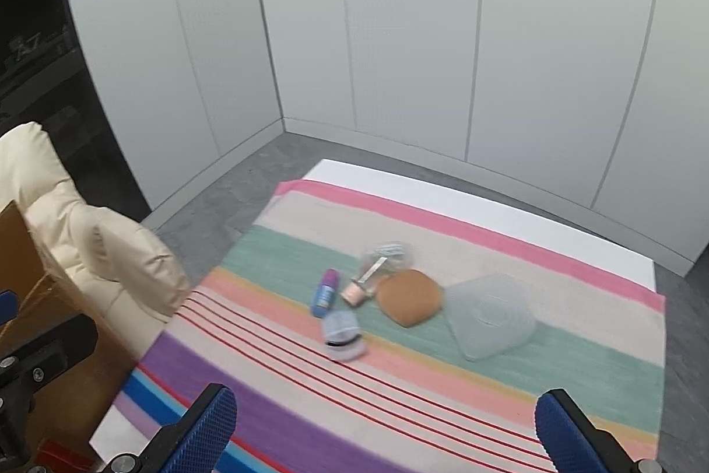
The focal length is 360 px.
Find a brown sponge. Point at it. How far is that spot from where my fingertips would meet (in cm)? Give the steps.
Where the fingertips would meet: pixel (385, 384), depth ≈ 12.9 cm
Brown sponge: pixel (409, 298), depth ≈ 36.5 cm
Ahead = object depth - fingertip depth = 36.5 - 12.9 = 23.6 cm
Right of the fingertips ≈ 2.6 cm
Down from the fingertips ≈ -2.3 cm
Total distance = √(ahead² + right² + down²) = √(23.6² + 2.6² + (-2.3)²) = 23.9 cm
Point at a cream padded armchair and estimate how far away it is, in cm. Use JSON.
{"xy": [130, 277], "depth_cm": 40.2}
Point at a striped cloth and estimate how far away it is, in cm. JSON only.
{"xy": [403, 467], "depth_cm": 27.6}
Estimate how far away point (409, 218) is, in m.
0.46
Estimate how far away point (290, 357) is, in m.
0.34
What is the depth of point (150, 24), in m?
0.74
